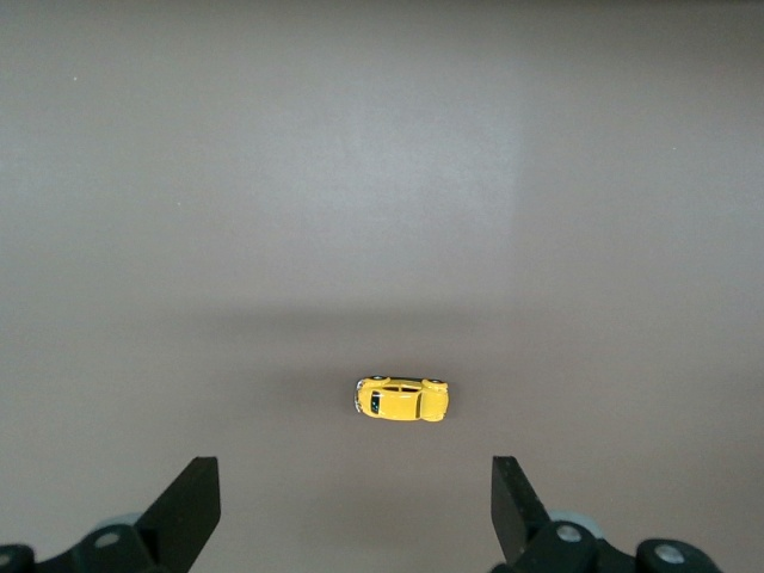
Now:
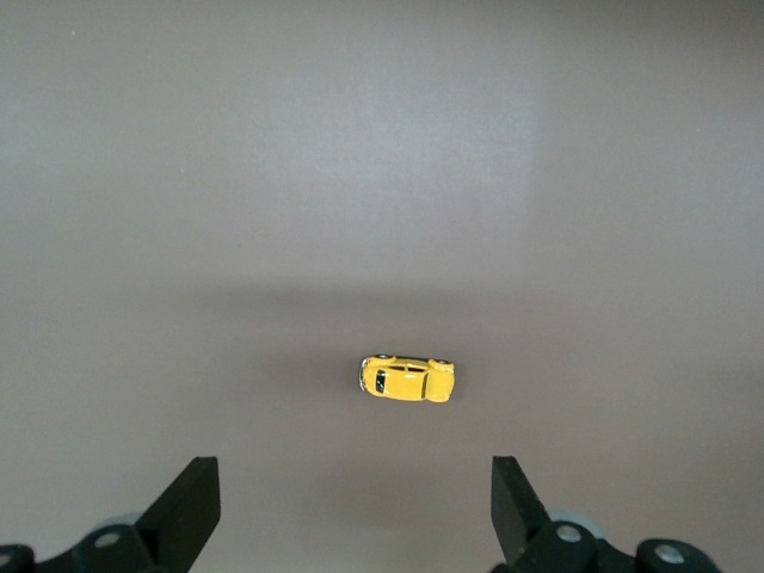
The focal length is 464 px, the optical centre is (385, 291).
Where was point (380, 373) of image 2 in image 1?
[374, 394]
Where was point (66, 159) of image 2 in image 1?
[68, 196]
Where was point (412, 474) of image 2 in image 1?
[410, 493]
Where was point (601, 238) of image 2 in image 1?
[585, 255]
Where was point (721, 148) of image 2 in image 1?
[697, 166]
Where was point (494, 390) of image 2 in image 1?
[488, 408]
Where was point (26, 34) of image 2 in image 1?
[31, 81]
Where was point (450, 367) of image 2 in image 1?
[444, 386]
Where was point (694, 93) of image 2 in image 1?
[668, 115]
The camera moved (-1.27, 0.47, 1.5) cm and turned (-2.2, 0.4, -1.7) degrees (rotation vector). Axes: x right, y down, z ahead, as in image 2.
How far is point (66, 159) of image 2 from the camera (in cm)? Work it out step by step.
Same point in image 1: (68, 196)
Lens distortion: small
Without the rotation = (68, 196) rotated by (2.2, -0.4, 1.7) degrees = (64, 167)
Parallax in y = 167 − 159 = 8 px, too small to triangulate
Depth ≈ 49.7 cm
